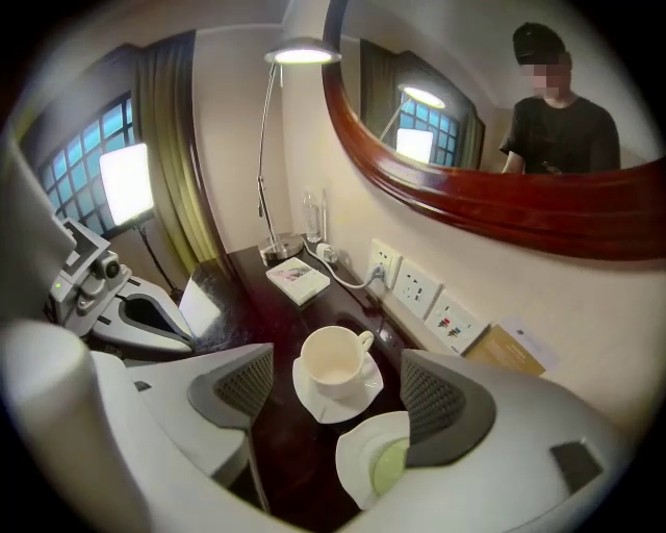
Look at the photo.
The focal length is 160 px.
### Looking at this photo, what's the depth of the surface at x=428, y=177? Round it. Use a full sentence.
Seen from the camera, the surface at x=428, y=177 lies at a depth of 18 cm.

### does the surface at x=361, y=302 exceed 60 cm in distance from the camera
no

### Distance, the surface at x=263, y=168 to the surface at x=342, y=258? Round it. Use a full sentence.
The real-world distance between the surface at x=263, y=168 and the surface at x=342, y=258 is approximately 93 cm.

### How far does the surface at x=263, y=168 lie from the point of view of this shot? Round it. Use a full sentence.
The camera is separated from the surface at x=263, y=168 by 92 cm.

### Tell me how far into the scene the surface at x=276, y=326 sits, measured from the camera. Round it. Use a full sentence.
The camera is separated from the surface at x=276, y=326 by 33 cm.

